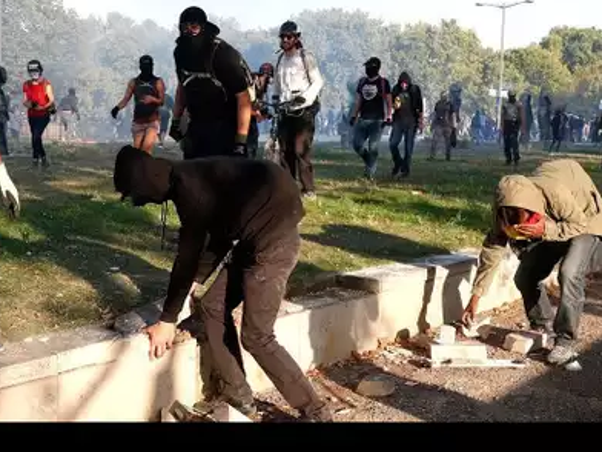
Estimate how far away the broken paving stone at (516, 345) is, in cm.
507.4
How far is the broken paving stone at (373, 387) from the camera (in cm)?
431.2
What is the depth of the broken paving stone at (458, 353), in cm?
482.8
